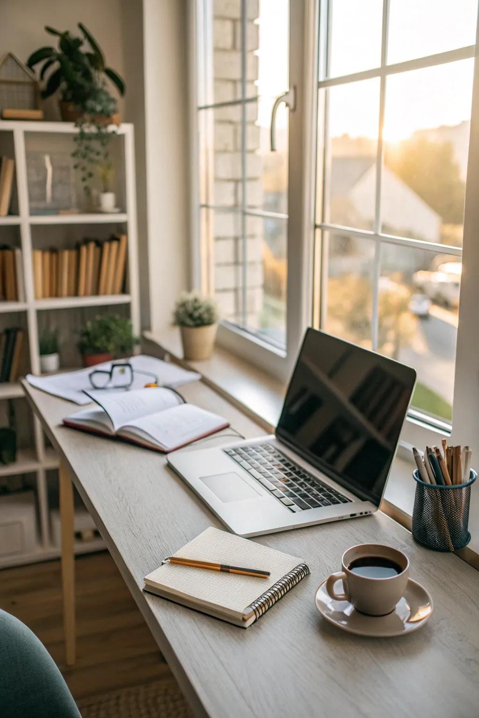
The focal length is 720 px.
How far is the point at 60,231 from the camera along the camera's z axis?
115 inches

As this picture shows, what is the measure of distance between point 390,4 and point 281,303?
99 centimetres

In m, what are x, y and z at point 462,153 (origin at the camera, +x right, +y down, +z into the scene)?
(0.45, -0.41, 1.45)

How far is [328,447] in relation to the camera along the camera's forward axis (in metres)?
1.49

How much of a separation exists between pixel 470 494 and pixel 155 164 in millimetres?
2032

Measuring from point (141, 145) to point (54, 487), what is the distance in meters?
1.43

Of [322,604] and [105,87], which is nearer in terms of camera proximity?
[322,604]

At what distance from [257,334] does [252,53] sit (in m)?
0.92

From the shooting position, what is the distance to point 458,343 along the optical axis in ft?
4.40

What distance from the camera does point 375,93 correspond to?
1.71 m

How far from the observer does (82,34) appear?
9.21 feet

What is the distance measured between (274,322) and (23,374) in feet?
3.46

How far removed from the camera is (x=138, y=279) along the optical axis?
9.83 ft

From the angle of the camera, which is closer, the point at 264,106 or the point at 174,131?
the point at 264,106

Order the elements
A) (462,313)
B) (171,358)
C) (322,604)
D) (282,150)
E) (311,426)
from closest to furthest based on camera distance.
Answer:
(322,604) → (462,313) → (311,426) → (282,150) → (171,358)

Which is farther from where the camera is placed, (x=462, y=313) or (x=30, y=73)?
(x=30, y=73)

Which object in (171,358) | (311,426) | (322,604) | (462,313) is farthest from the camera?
(171,358)

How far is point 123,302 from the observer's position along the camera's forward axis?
2.90m

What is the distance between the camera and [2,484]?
9.55 ft

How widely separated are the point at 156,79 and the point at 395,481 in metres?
1.92

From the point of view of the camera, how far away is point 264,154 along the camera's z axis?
234 cm

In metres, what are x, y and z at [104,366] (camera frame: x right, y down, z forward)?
(-0.41, 0.02, 2.21)

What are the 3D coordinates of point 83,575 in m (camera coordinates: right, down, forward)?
(-0.58, 0.80, 2.68)
